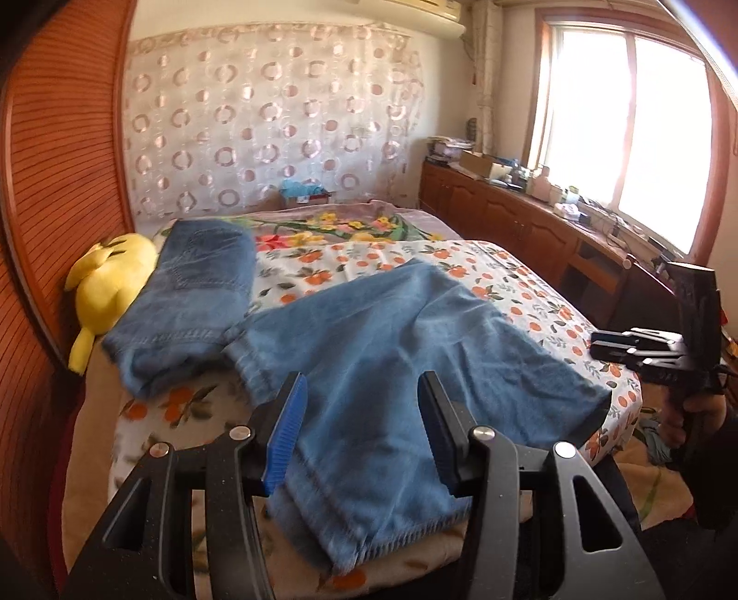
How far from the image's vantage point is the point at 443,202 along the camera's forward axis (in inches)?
79.97

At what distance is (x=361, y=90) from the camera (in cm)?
162.4

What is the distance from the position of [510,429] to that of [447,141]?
7.367 ft

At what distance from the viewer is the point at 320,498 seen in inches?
5.27

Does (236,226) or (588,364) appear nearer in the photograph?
(588,364)

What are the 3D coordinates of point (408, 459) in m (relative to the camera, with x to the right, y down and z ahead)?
(0.029, 0.092, 0.156)

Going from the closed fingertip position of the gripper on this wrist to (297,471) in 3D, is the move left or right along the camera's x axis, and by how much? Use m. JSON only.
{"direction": "left", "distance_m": 0.039}

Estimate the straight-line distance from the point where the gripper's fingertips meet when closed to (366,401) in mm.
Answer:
72

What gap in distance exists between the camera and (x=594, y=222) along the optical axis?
1.203 m

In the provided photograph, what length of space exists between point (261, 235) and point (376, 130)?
1.376m

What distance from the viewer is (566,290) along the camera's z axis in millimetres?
1299

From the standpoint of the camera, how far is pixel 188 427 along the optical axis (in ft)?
0.633

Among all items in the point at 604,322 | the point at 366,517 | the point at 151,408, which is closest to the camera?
the point at 366,517

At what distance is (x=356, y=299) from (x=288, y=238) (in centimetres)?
91.9

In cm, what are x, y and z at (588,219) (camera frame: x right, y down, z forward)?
(132.8, -53.3, 121.6)

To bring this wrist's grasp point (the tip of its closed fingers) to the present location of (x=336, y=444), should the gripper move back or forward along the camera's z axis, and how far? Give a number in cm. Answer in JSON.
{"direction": "forward", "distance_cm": 3.6}

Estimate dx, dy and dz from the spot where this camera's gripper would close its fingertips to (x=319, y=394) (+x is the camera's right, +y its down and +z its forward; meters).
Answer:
(-0.030, 0.025, 0.063)

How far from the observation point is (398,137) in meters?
1.923

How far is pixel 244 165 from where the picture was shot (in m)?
1.687

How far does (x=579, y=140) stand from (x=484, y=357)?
2.023m

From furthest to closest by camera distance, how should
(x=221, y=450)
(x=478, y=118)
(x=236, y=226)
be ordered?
(x=478, y=118), (x=236, y=226), (x=221, y=450)

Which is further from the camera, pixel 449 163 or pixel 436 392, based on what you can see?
pixel 449 163

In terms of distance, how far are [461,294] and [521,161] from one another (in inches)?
78.98

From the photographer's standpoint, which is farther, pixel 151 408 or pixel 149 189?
pixel 149 189

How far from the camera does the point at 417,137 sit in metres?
1.968

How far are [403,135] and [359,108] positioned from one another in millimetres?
420

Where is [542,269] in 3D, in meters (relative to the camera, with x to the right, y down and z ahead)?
(1.008, -0.223, 1.351)
